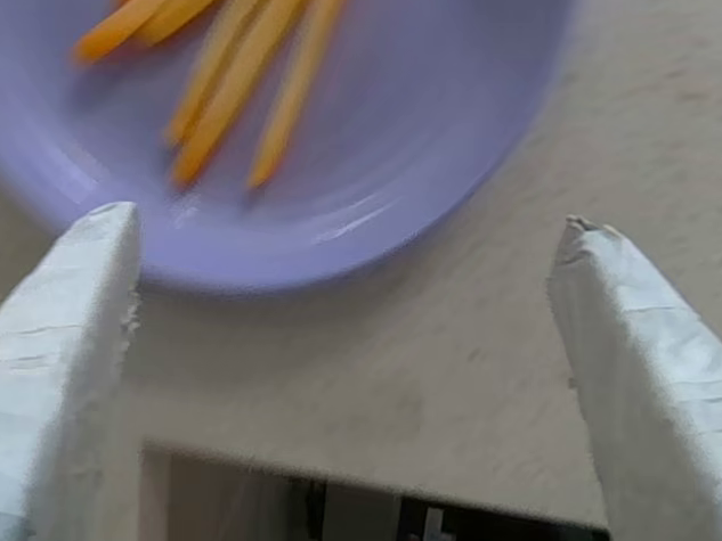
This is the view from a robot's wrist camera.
**Question:** How far away does the point at [467, 227] sit from the point where this was shot (millimeters)? Just the number.
**Answer:** 248

**Question:** Need depth of the point at [197, 34] from the camera. (in millimeters) Just the number.
**Answer:** 234

**Question:** Ranking the point at [505, 80] and the point at [503, 353] by distance from the camera, which comes out farther?
**Answer:** point at [503, 353]

**Question:** How far back from the lens is the point at [218, 254] (millimeters)? Just the number.
**Answer:** 233

**Question:** how far away is the point at [197, 34] from the point at [467, 227]
(in millimeters) Just the number.
**Answer:** 108

**Question:** Checking: how far is the point at [541, 260] from my camera right now (millimeters)? Just the number.
**Answer:** 250

